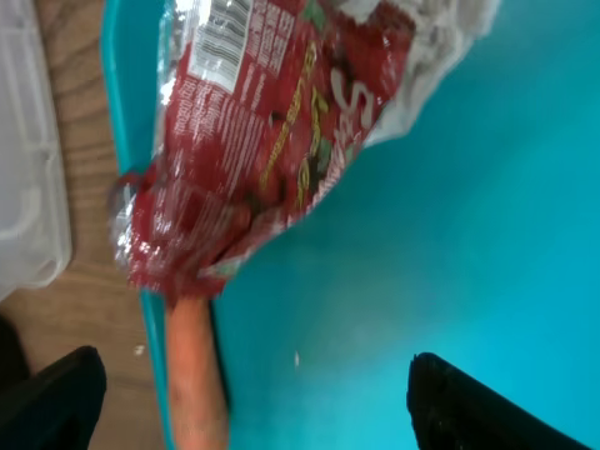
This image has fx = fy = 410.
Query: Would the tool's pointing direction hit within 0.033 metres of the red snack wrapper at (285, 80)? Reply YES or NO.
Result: NO.
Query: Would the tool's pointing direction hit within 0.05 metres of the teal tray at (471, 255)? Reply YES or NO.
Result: NO.
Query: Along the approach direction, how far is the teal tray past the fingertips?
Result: 0.066 metres.
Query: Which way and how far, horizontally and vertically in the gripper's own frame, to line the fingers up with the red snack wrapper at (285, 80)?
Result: Right: 0.009 metres and up: 0.058 metres.
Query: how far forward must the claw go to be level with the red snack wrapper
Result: 0.053 metres.
